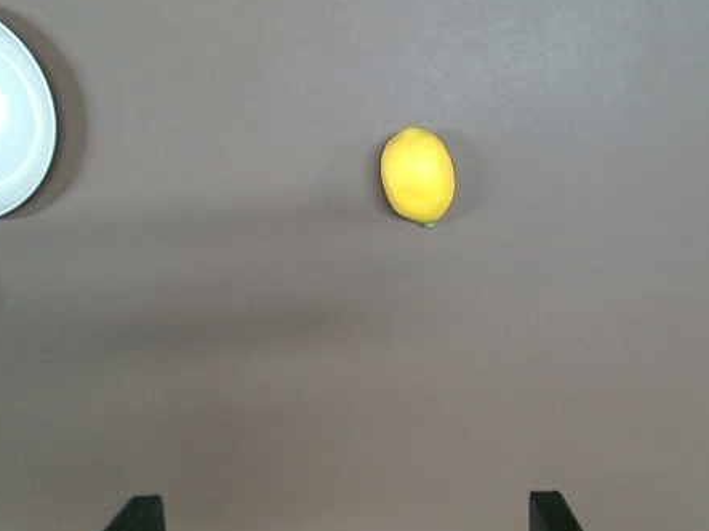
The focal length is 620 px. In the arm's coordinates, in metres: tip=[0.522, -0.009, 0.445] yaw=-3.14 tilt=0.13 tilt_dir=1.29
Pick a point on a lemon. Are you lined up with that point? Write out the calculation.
Lemon: pixel (420, 181)
Spot straight below the gripper: (389, 229)
Error right in the image: about 0.027 m
Error up in the image: about 0.049 m
Image right, in the arm's axes = (cos(yaw), sin(yaw)) = (cos(-3.14), sin(-3.14)) = (-1.000, -0.002)
Image up, in the arm's axes = (-sin(yaw), cos(yaw)) = (0.002, -1.000)
Move = error right * image right + error up * image up = 0.027 * (-1.000, -0.002) + 0.049 * (0.002, -1.000) = (-0.027, -0.049) m
New position = tip + move = (0.522, -0.009) + (-0.027, -0.049) = (0.495, -0.058) m
Distance to move = sqrt((-0.027)^2 + (-0.049)^2) = 0.056 m
Lined up (within 0.02 m)? 0.056 >= 0.02, so no
